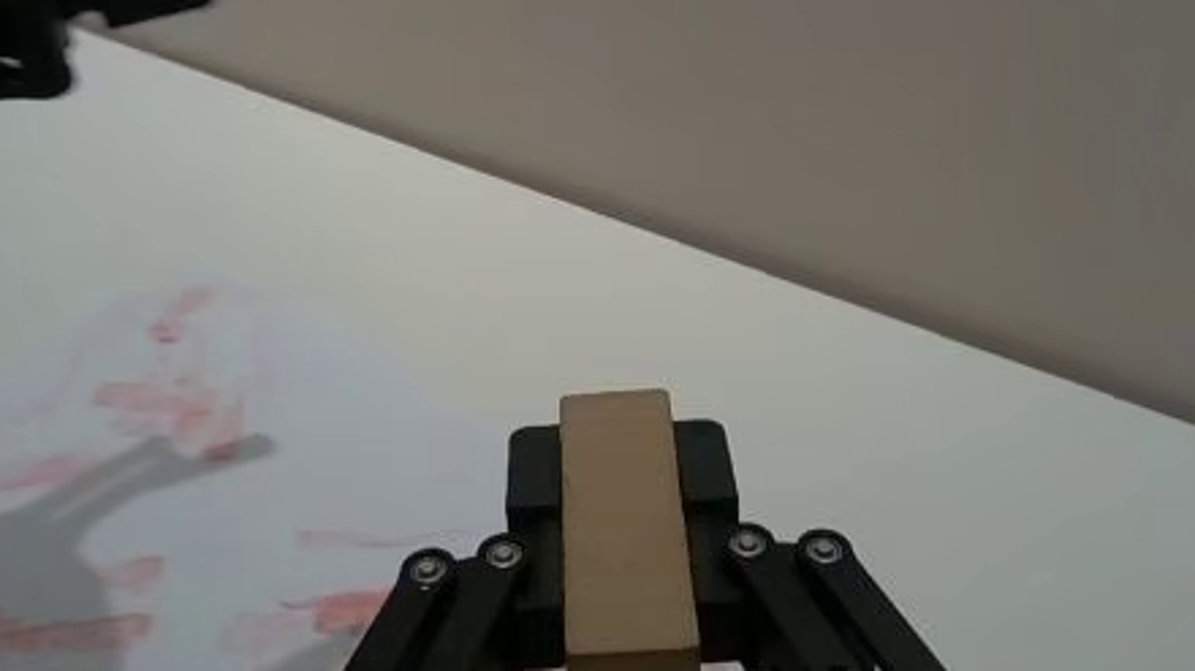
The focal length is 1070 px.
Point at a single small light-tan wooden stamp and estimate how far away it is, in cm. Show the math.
Position in the image: (626, 536)
Edges: (564, 538), (686, 530)
Size in pixels = √((686 - 564)² + (538 - 530)²) = 122 px
Actual size ≈ 1.6 cm
Distance from the camera = focal length × actual size / size in pixels = 1070 × 1.6 / 122 = 14.0 cm
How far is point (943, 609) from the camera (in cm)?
30.2
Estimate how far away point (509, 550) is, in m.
0.14
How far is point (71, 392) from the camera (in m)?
0.36
